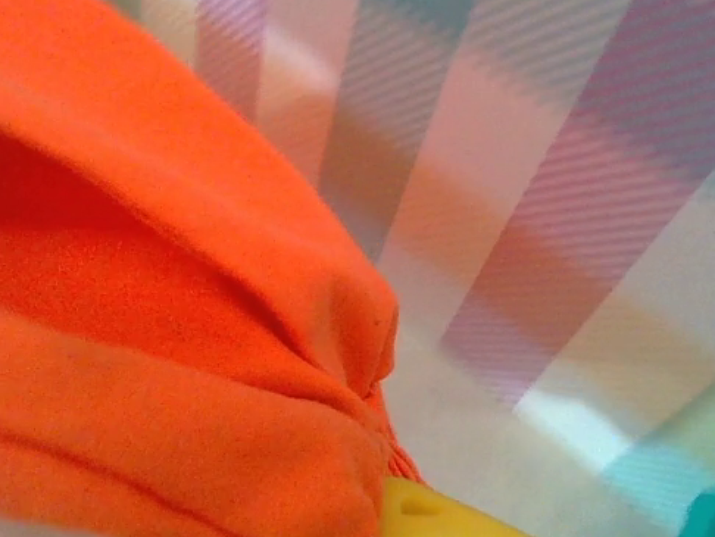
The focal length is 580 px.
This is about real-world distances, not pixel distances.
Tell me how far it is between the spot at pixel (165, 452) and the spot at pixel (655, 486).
19.6 inches
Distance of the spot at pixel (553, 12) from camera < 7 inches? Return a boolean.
false
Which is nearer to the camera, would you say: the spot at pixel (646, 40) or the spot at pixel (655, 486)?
the spot at pixel (646, 40)
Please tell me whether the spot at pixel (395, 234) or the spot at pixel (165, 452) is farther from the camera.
the spot at pixel (395, 234)
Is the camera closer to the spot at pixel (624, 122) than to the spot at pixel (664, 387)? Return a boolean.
true
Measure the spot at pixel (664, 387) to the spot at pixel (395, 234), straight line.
9.5 inches
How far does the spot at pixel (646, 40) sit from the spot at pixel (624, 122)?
1.8 inches
